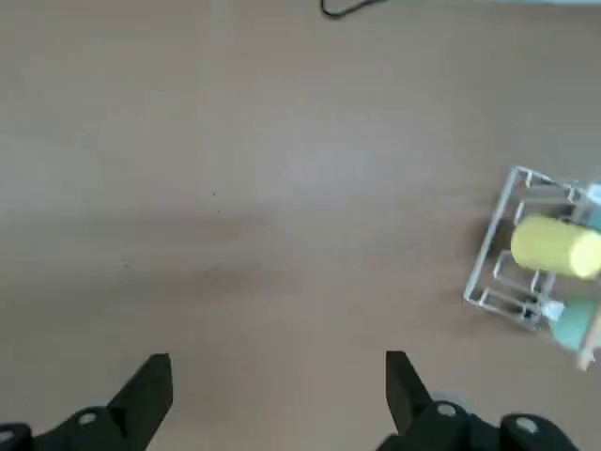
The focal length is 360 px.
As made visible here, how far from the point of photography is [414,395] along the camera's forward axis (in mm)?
108

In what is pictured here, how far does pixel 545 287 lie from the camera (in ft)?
1.92

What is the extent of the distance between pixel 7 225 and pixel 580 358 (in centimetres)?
79.0

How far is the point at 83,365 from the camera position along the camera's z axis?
0.55 meters

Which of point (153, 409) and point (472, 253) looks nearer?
point (153, 409)

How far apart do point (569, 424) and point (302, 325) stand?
503 mm

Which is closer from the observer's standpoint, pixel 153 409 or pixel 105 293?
pixel 153 409

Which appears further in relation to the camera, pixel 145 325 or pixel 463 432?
pixel 145 325

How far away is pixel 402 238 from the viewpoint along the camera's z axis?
572mm

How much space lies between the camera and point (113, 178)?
1.737 ft

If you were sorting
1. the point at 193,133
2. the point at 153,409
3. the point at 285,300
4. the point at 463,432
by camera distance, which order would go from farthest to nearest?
the point at 285,300, the point at 193,133, the point at 153,409, the point at 463,432

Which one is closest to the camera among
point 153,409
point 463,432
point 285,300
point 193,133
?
point 463,432

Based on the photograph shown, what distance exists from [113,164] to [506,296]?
647mm

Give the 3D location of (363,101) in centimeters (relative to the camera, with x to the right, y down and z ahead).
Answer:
(9.3, -18.8, 54.6)

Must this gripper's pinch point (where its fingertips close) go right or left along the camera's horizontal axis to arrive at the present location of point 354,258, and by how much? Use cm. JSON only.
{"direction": "right", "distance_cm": 9.1}

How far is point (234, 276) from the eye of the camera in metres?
0.56

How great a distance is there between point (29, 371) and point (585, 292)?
89.4 cm

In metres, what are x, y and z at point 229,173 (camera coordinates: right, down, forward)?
(-0.107, -0.080, 0.542)

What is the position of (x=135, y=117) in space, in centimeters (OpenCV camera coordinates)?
(-24.0, -15.8, 52.3)

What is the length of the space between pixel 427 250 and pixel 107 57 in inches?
21.84

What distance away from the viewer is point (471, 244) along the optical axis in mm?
582

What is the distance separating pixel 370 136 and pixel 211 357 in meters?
0.42

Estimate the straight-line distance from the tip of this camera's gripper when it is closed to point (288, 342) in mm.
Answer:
439

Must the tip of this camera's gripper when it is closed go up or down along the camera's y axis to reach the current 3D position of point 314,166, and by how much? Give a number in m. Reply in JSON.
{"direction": "up", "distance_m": 0.146}

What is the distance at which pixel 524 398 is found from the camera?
24.31 inches

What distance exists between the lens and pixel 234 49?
0.52 metres

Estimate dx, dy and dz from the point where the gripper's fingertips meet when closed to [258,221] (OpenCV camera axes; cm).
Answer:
(-5.7, -6.3, 39.7)
